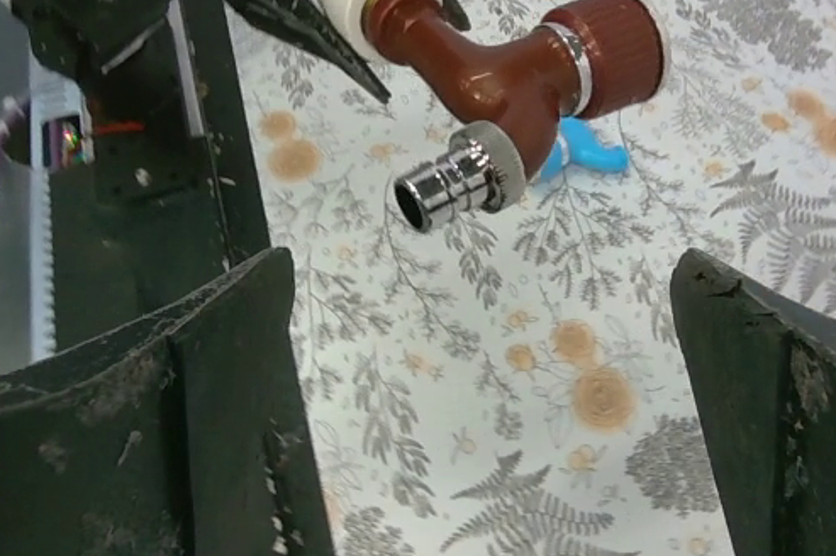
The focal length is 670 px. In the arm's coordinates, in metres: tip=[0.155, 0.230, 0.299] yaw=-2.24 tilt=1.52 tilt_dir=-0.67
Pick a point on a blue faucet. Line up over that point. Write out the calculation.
Blue faucet: at (579, 146)
Spot straight below the gripper: (465, 511)
Gap right in the image ≈ 0.085 m
Gap up in the image ≈ 0.251 m
Image right, in the arm's axes = (cos(yaw), sin(yaw)) = (cos(-2.24), sin(-2.24)) = (-0.620, -0.784)
Image up, in the arm's axes = (-sin(yaw), cos(yaw)) = (0.784, -0.620)
Move = gap right · image right + gap up · image up = 0.085 · (-0.620, -0.784) + 0.251 · (0.784, -0.620) = (0.144, -0.222) m
Target = tip + move = (0.155, 0.230) + (0.144, -0.222) = (0.299, 0.008) m
Length of the move = √(0.144² + (-0.222)²) = 0.265 m
Lined up before the move (within 0.02 m)? 0.265 ≥ 0.02, so no
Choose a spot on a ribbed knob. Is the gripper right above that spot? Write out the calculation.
Ribbed knob: at (619, 33)
Spot straight below the gripper: (465, 511)
Gap right in the image ≈ 0.042 m
Gap up in the image ≈ 0.078 m
Image right, in the arm's axes = (cos(yaw), sin(yaw)) = (cos(-2.24), sin(-2.24)) = (-0.620, -0.784)
Image up, in the arm's axes = (-sin(yaw), cos(yaw)) = (0.784, -0.620)
Move = gap right · image right + gap up · image up = 0.042 · (-0.620, -0.784) + 0.078 · (0.784, -0.620) = (0.035, -0.081) m
Target = tip + move = (0.155, 0.230) + (0.035, -0.081) = (0.190, 0.149) m
Length of the move = √(0.035² + (-0.081)²) = 0.088 m
Lined up (within 0.02 m)? 0.088 ≥ 0.02, so no
